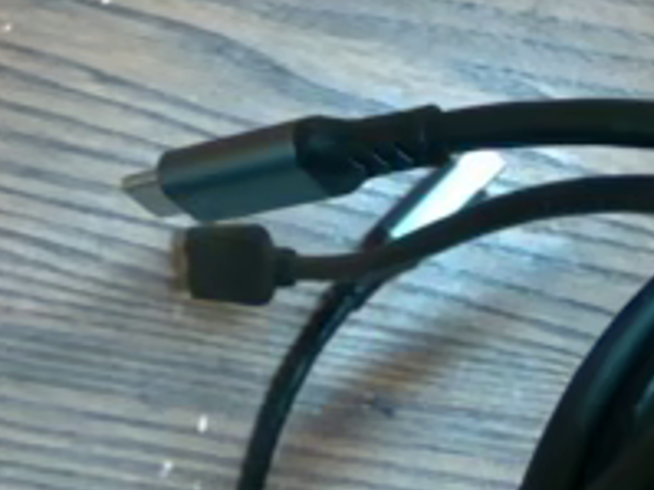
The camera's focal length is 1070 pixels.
1. Straight-line distance, the surface at (x=80, y=146) to the surface at (x=547, y=402)? Give it in cm. Leave out the unit.
10.8
2. What depth would a depth sensor at the camera report for the surface at (x=172, y=136)? Give it in cm. Leave out the unit.
22.6
3. How far apart, point to point, are the surface at (x=136, y=175) and the surface at (x=202, y=18)? Give it in cm. Leave out the unit.
3.6
4. Along the viewing direction, how far away is the surface at (x=8, y=317)? Give it in cm. Leave out the unit.
22.0
5. What distance is the surface at (x=330, y=205) from the camera at? Give it in cm. Leave out the unit.
22.7
